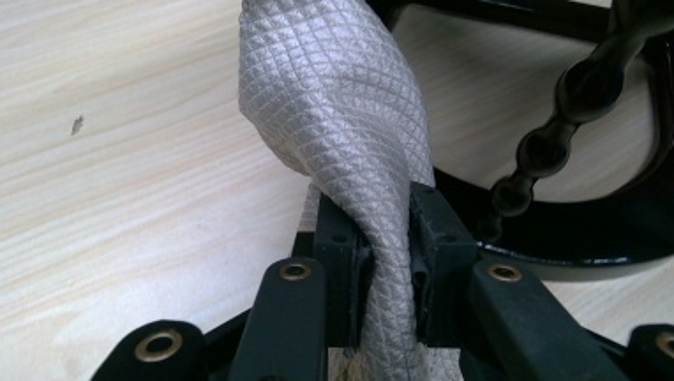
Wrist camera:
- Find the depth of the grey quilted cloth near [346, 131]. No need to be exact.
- The estimated depth of the grey quilted cloth near [346, 131] from the camera is 3 inches.
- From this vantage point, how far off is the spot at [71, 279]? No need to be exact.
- The distance between the camera and the spot at [71, 279] comes out to 7 inches.
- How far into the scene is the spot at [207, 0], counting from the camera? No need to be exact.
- From the viewpoint of this photo, the spot at [207, 0] is 12 inches away.
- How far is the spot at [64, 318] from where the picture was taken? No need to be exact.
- The z-distance from the camera to the spot at [64, 318] is 7 inches.
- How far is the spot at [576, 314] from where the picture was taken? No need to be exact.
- The distance from the camera to the spot at [576, 314] is 7 inches.
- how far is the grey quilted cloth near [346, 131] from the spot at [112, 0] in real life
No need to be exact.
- The real-world distance between the spot at [112, 0] and the grey quilted cloth near [346, 131] is approximately 13 inches.
